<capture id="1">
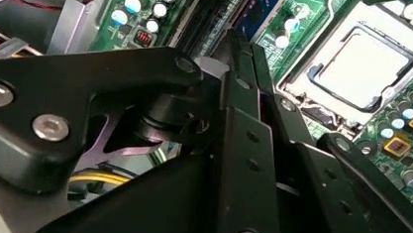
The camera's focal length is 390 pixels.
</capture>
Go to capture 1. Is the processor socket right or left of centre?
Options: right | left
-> right
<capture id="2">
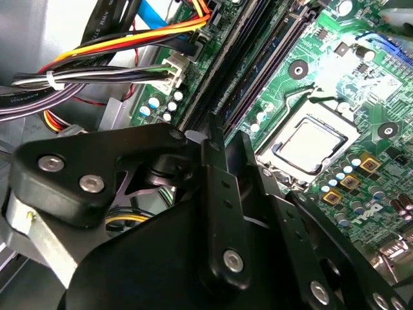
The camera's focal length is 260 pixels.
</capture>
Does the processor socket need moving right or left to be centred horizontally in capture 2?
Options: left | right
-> left
